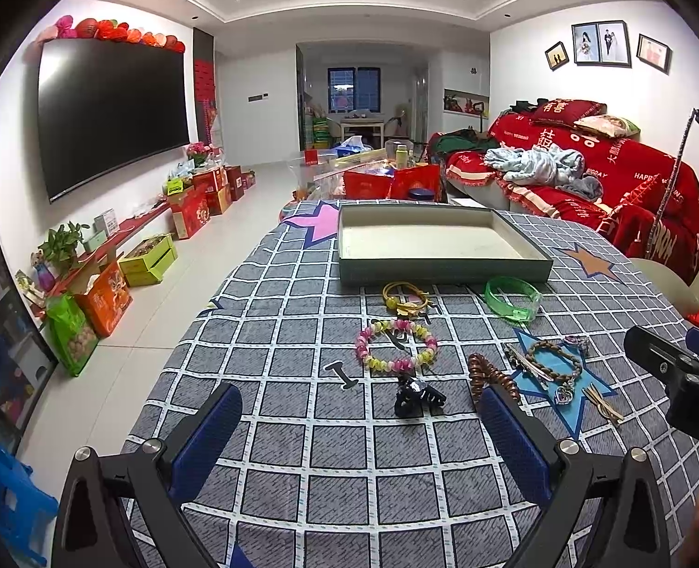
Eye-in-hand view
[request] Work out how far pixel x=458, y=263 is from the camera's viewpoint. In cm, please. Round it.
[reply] 32
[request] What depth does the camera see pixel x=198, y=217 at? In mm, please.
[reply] 2124
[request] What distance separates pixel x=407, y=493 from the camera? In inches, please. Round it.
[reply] 5
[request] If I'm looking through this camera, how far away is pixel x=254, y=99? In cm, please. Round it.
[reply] 388
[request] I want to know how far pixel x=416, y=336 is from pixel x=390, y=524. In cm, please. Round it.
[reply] 17
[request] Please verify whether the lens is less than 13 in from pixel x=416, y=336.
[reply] Yes.
